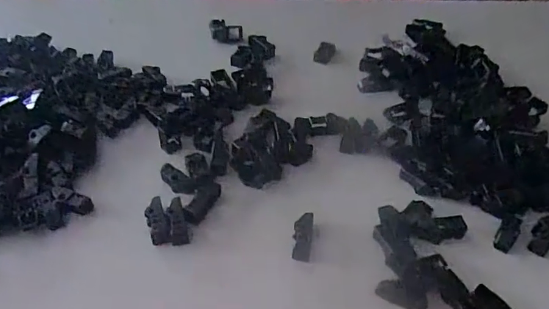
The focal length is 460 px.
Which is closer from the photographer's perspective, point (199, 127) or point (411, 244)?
point (411, 244)

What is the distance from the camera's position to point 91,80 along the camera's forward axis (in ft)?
2.003

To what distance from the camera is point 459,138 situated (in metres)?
0.557

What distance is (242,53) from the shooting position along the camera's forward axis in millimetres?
697

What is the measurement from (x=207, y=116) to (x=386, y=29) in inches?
15.52

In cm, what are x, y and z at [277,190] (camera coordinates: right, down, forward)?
(0.4, 4.1, 52.3)

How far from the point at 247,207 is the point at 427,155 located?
0.226 m

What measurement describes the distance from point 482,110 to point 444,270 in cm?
24.5

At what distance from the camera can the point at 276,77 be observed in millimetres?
663

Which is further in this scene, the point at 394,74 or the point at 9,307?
the point at 394,74

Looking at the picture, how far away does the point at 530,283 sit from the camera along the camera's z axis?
45.9 cm

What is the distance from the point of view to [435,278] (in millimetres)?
438

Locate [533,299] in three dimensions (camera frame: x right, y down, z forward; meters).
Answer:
(0.251, 0.140, 0.447)

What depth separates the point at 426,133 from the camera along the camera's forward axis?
57.3cm

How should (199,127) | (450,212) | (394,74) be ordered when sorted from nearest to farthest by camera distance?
1. (450,212)
2. (199,127)
3. (394,74)

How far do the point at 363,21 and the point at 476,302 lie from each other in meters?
0.540

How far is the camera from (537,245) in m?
0.483

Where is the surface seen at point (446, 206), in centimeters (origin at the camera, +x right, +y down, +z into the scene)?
(19.1, 5.7, 51.1)

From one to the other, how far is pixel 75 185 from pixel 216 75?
24.3 centimetres

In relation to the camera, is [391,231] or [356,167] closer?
[391,231]

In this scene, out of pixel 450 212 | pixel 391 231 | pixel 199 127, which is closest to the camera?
pixel 391 231

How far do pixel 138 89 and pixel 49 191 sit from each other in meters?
0.194

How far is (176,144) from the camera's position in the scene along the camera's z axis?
556mm
